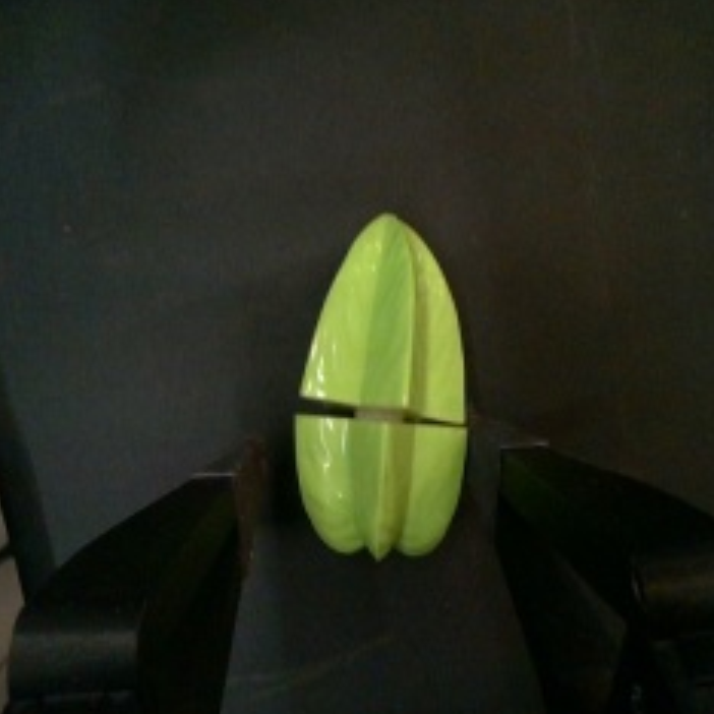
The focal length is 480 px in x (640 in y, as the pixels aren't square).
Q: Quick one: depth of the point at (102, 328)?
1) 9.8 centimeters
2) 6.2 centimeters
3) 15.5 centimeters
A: 3
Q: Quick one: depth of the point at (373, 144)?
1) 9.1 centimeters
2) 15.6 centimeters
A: 2
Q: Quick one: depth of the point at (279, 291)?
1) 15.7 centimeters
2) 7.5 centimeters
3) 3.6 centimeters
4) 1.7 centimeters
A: 1
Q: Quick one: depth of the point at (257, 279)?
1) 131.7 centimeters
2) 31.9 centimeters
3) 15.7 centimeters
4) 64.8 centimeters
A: 3
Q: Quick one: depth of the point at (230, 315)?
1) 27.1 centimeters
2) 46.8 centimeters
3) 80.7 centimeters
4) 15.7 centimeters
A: 4
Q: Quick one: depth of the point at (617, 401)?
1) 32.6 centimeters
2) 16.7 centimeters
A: 2
